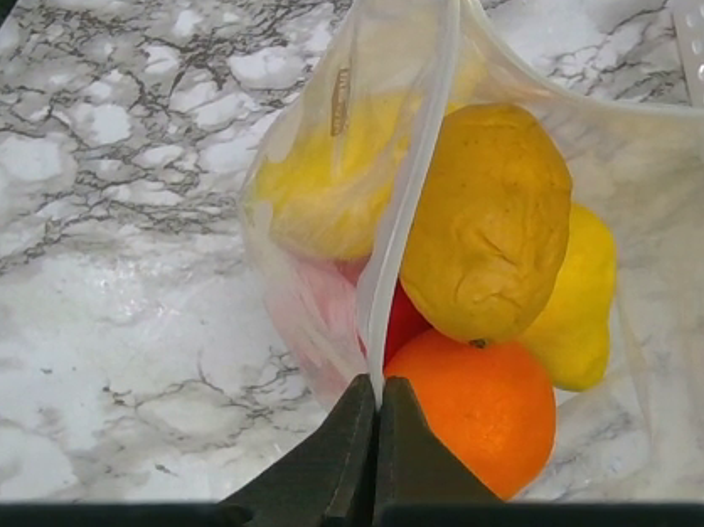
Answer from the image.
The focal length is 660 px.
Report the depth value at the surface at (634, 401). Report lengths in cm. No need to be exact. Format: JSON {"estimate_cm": 38}
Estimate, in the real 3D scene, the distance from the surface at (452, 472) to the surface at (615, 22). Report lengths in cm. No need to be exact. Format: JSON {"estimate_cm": 36}
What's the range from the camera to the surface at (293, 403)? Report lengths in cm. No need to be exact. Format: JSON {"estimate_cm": 38}
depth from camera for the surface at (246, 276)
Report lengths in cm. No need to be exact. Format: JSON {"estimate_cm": 38}
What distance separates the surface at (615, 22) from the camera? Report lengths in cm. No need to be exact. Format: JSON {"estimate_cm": 38}
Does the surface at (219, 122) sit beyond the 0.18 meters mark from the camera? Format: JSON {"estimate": true}
